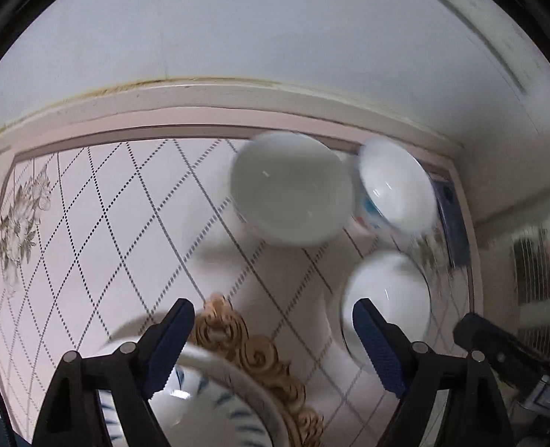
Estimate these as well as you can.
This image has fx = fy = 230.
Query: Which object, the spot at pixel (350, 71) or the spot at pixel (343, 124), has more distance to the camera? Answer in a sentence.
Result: Comparing how far the spot at pixel (350, 71) and the spot at pixel (343, 124) are from the camera, the farther is the spot at pixel (343, 124).
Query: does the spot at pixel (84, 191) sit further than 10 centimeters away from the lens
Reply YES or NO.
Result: YES
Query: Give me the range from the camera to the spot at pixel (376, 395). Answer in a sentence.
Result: From the look of it, the spot at pixel (376, 395) is 20.9 centimeters from the camera.
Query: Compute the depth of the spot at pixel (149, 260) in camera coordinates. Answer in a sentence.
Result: The scene depth at the spot at pixel (149, 260) is 21.5 centimeters.
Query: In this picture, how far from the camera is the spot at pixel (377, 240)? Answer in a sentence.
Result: From the look of it, the spot at pixel (377, 240) is 28.0 centimeters from the camera.
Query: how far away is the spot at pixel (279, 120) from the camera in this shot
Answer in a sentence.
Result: The z-distance from the camera to the spot at pixel (279, 120) is 31.0 centimeters.
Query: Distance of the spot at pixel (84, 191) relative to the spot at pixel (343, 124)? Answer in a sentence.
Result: The estimated distance from the spot at pixel (84, 191) to the spot at pixel (343, 124) is 40.1 centimeters.
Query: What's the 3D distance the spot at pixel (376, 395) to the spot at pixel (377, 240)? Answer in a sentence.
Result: The distance from the spot at pixel (376, 395) to the spot at pixel (377, 240) is 21.0 centimeters.
